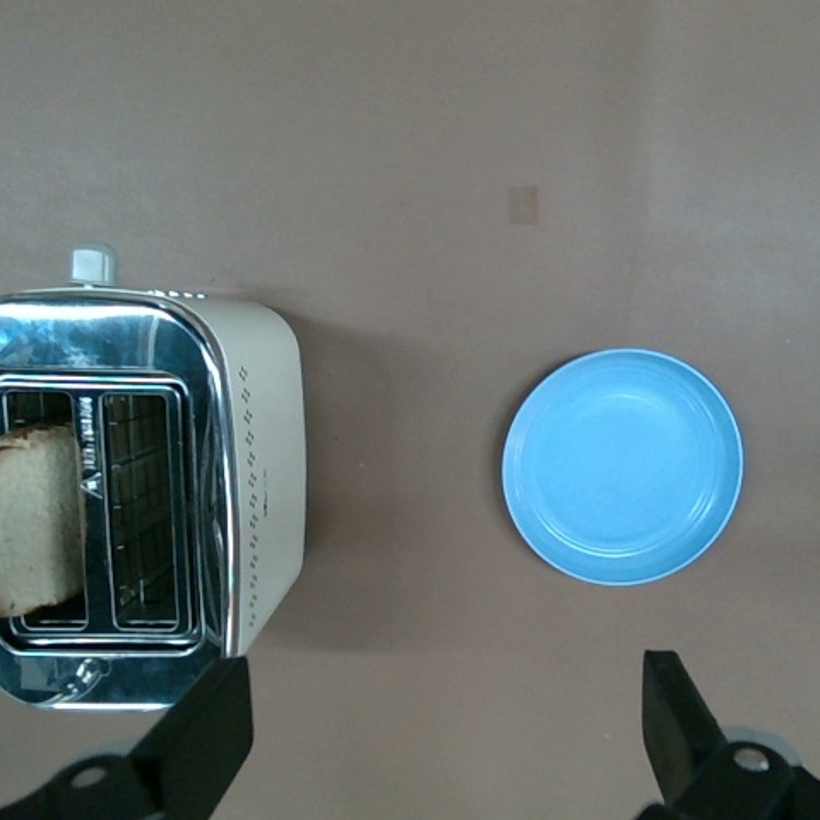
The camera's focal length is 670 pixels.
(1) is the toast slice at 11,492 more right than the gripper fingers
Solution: No.
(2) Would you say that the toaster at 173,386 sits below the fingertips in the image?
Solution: No.
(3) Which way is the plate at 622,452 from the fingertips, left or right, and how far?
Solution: Right: 11.8 cm.
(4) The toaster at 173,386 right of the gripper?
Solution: No.
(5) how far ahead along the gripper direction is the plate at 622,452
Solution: ~39.4 cm.
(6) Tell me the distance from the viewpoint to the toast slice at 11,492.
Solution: ~34.6 cm.
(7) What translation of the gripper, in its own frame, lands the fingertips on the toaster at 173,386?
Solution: Left: 16.6 cm, up: 6.2 cm, forward: 20.5 cm.
